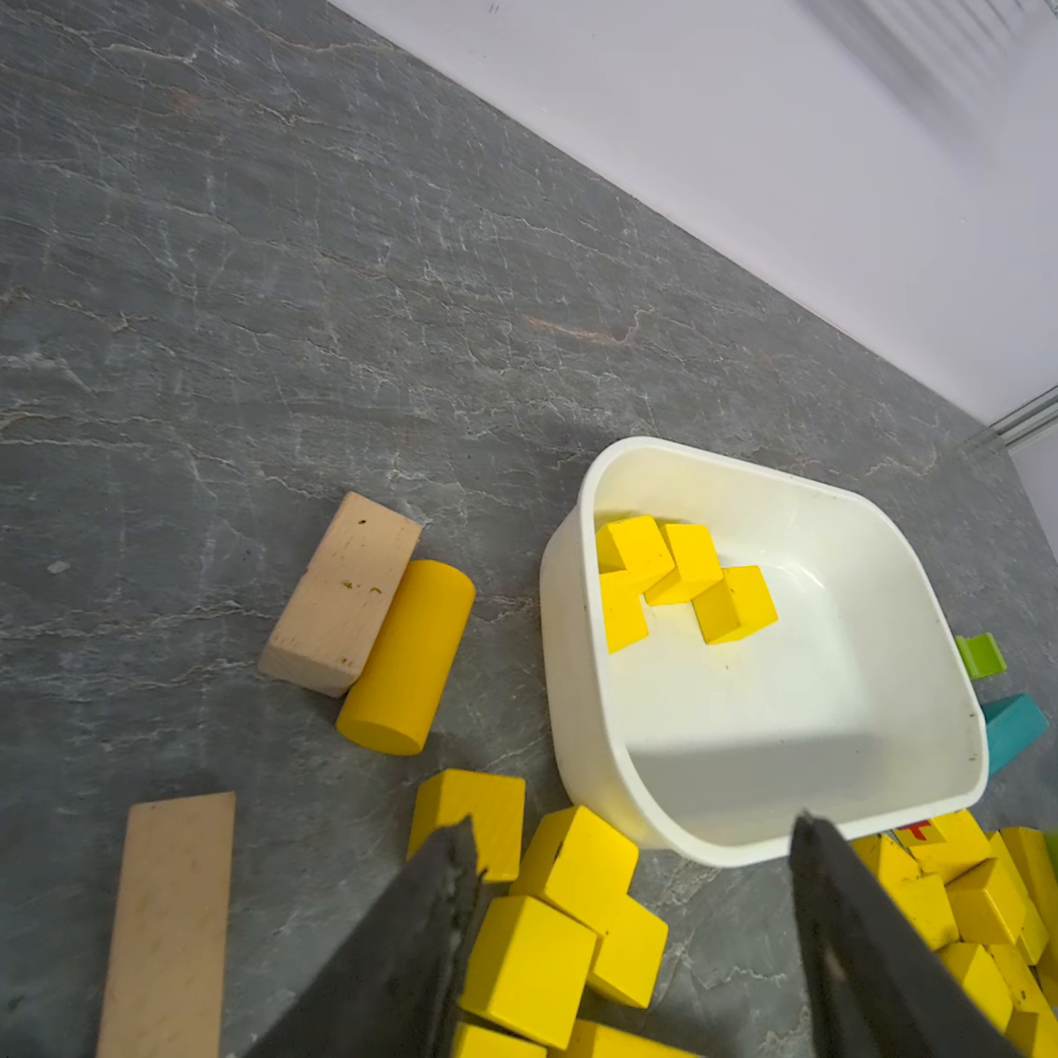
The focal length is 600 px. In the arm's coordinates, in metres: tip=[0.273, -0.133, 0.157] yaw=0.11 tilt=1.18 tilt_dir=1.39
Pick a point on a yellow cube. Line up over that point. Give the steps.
Yellow cube: at (457, 795)
Going straight down, the gripper lands at: (366, 916)
Gap right in the image ≈ 0.012 m
Gap up in the image ≈ 0.030 m
Image right, in the arm's axes = (cos(yaw), sin(yaw)) = (cos(0.11), sin(0.11)) = (0.994, 0.110)
Image up, in the arm's axes = (-sin(yaw), cos(yaw)) = (-0.110, 0.994)
Move = gap right × image right + gap up × image up = 0.012 × (0.994, 0.110) + 0.030 × (-0.110, 0.994) = (0.009, 0.031) m
New position = tip + move = (0.273, -0.133) + (0.009, 0.031) = (0.282, -0.102) m
Length of the move = √(0.009² + 0.031²) = 0.032 m
Already lined up (within 0.02 m)? 0.032 ≥ 0.02, so no
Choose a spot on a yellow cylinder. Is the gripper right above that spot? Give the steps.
Yellow cylinder: at (392, 699)
Going straight down, the gripper lands at: (366, 916)
Gap right in the image ≈ -0.013 m (as if seen from straight overhead; perspective puts the point's pixel right of the landing spot)
Gap up in the image ≈ 0.055 m
Image right, in the arm's axes = (cos(yaw), sin(yaw)) = (cos(0.11), sin(0.11)) = (0.994, 0.110)
Image up, in the arm's axes = (-sin(yaw), cos(yaw)) = (-0.110, 0.994)
Move = gap right × image right + gap up × image up = -0.013 × (0.994, 0.110) + 0.055 × (-0.110, 0.994) = (-0.019, 0.053) m
New position = tip + move = (0.273, -0.133) + (-0.019, 0.053) = (0.254, -0.080) m
Length of the move = √((-0.019)² + 0.053²) = 0.056 m
Lined up (within 0.02 m)? 0.056 ≥ 0.02, so no
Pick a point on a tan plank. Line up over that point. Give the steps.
Tan plank: at (163, 1004)
Going straight down, the gripper lands at: (366, 916)
Gap right in the image ≈ -0.050 m
Gap up in the image ≈ -0.021 m
Image right, in the arm's axes = (cos(yaw), sin(yaw)) = (cos(0.11), sin(0.11)) = (0.994, 0.110)
Image up, in the arm's axes = (-sin(yaw), cos(yaw)) = (-0.110, 0.994)
Move = gap right × image right + gap up × image up = -0.050 × (0.994, 0.110) + (-0.021) × (-0.110, 0.994) = (-0.047, -0.026) m
New position = tip + move = (0.273, -0.133) + (-0.047, -0.026) = (0.226, -0.159) m
Length of the move = √((-0.047)² + (-0.026)²) = 0.054 m
Already lined up (within 0.02 m)? 0.054 ≥ 0.02, so no
